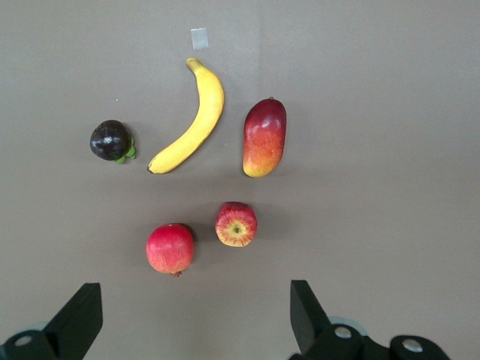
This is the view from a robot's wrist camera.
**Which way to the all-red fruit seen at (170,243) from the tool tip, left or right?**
left

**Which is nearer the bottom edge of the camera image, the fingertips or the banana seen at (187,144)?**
the fingertips

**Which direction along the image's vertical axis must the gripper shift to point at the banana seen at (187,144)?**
up

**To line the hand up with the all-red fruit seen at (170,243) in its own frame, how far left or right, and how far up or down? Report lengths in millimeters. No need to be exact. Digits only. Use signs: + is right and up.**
-64, -83

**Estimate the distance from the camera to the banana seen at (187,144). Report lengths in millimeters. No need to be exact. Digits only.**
492

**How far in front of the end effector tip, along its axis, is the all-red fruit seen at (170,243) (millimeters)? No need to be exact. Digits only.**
323

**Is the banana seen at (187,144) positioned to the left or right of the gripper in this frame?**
left

